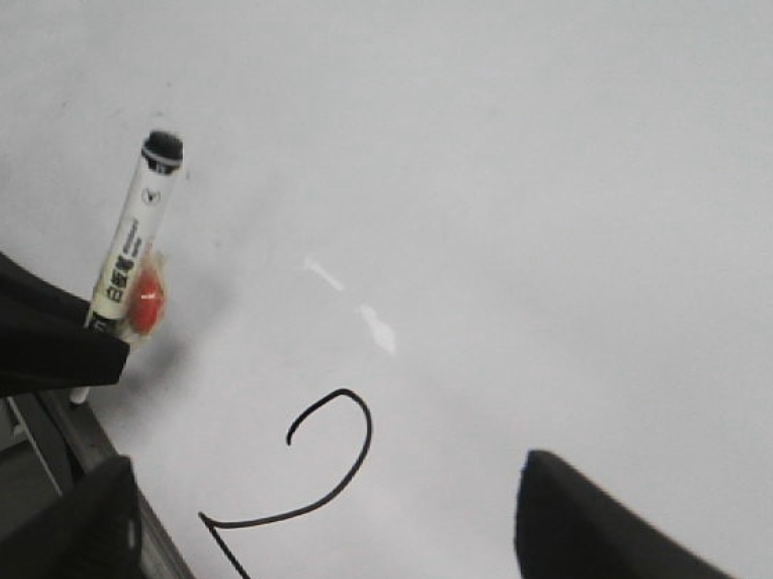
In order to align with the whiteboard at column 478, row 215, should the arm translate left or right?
Right, that's it.

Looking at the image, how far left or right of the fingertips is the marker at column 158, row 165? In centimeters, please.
Probably 6.2 cm left.

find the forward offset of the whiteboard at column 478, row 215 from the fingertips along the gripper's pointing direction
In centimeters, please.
18.1 cm ahead.

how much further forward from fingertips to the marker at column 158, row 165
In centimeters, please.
About 15.2 cm along the axis.

